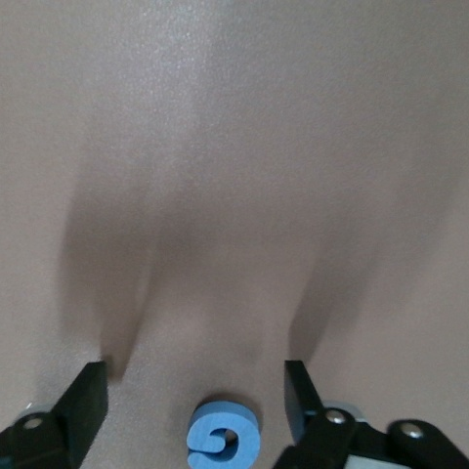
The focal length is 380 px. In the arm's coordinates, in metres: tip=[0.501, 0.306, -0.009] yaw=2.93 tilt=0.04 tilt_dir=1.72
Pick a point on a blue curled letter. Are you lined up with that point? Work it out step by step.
Blue curled letter: pixel (216, 417)
Spot straight below the gripper: (195, 373)
Error right in the image ~ 0.009 m
Error up in the image ~ -0.014 m
Image right, in the arm's axes = (cos(yaw), sin(yaw)) = (cos(2.93), sin(2.93)) = (-0.978, 0.210)
Image up, in the arm's axes = (-sin(yaw), cos(yaw)) = (-0.210, -0.978)
Move = error right * image right + error up * image up = 0.009 * (-0.978, 0.210) + (-0.014) * (-0.210, -0.978) = (-0.006, 0.016) m
New position = tip + move = (0.501, 0.306) + (-0.006, 0.016) = (0.495, 0.322) m
Length of the move = sqrt((-0.006)**2 + 0.016**2) = 0.017 m
Lined up (within 0.02 m)? 0.017 < 0.02, so yes
